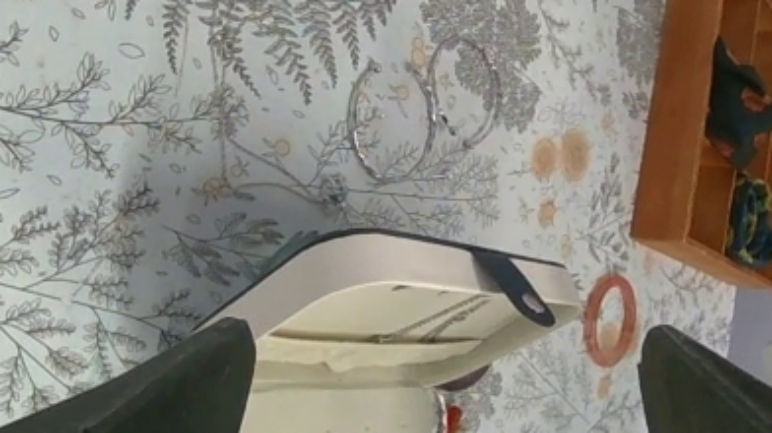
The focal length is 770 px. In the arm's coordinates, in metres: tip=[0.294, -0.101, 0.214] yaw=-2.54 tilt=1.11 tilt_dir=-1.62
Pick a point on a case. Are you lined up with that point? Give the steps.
Case: pixel (448, 351)
Going straight down, the gripper lands at: (11, 264)
Gap right in the image: about 0.188 m
Gap up in the image: about -0.058 m
Image right, in the arm's axes = (cos(yaw), sin(yaw)) = (cos(-2.54), sin(-2.54)) = (-0.824, -0.566)
Image up, in the arm's axes = (-sin(yaw), cos(yaw)) = (0.566, -0.824)
Move = gap right * image right + gap up * image up = 0.188 * (-0.824, -0.566) + (-0.058) * (0.566, -0.824) = (-0.188, -0.059) m
New position = tip + move = (0.294, -0.101) + (-0.188, -0.059) = (0.106, -0.160) m
Distance to move = sqrt((-0.188)^2 + (-0.059)^2) = 0.197 m
Lined up (within 0.02 m)? 0.197 >= 0.02, so no
